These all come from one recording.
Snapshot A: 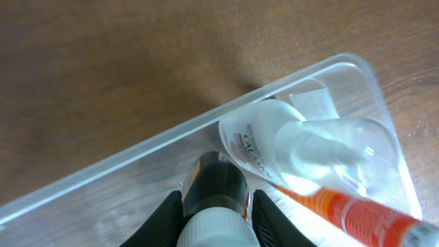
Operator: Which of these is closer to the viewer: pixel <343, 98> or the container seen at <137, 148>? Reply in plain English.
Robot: The nearer to the camera, of pixel <343, 98> and the container seen at <137, 148>, is the container seen at <137, 148>.
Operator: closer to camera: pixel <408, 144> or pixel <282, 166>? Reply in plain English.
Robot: Depth-wise, of pixel <408, 144> and pixel <282, 166>, the nearer is pixel <282, 166>.
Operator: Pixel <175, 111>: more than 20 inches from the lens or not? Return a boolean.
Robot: false
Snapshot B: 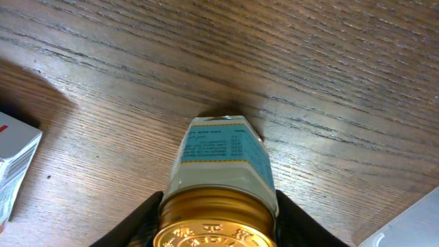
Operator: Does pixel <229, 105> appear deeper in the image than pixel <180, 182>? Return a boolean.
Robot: true
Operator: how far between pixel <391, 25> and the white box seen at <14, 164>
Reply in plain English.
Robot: The vector from pixel <391, 25> to the white box seen at <14, 164> has a length of 6.5 inches.
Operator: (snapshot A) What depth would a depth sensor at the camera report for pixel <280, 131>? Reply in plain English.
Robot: Seen from the camera, pixel <280, 131> lies at a depth of 4.7 inches.
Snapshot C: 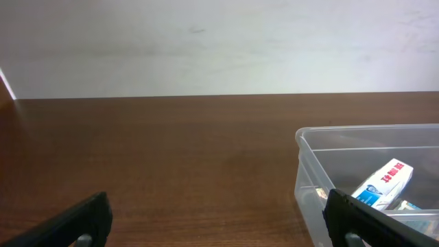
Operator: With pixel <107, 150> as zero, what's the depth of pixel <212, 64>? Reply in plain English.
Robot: The additional distance from the camera to pixel <212, 64>, beyond pixel <107, 150>, is 6.6 inches.
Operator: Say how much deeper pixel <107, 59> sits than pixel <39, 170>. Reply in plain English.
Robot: From the camera, pixel <107, 59> is more distant than pixel <39, 170> by 7.8 inches.
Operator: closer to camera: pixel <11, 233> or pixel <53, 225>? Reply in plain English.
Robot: Comparing how far pixel <11, 233> and pixel <53, 225> are from the camera, the nearer is pixel <53, 225>.
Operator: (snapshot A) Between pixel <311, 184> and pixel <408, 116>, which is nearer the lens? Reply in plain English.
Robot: Looking at pixel <408, 116> and pixel <311, 184>, the camera sits closer to pixel <311, 184>.
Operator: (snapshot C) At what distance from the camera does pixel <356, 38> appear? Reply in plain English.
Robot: From where the picture was taken, pixel <356, 38> is about 21.9 inches away.
